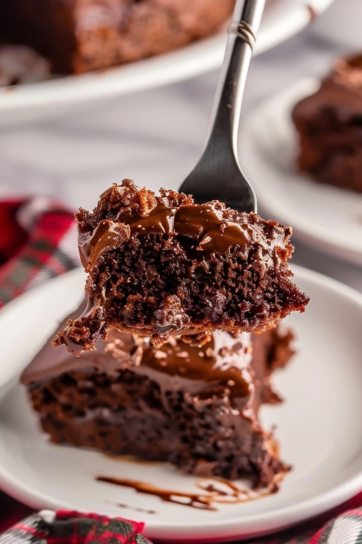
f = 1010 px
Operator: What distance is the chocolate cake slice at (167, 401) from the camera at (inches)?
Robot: 16.7 inches
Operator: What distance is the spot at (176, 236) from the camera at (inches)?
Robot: 14.7 inches
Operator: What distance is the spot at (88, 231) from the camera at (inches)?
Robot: 15.1 inches
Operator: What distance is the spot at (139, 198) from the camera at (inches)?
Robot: 14.9 inches
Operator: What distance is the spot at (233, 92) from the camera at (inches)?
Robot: 16.8 inches
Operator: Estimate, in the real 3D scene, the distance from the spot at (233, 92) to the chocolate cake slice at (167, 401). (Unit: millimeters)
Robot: 132 millimeters
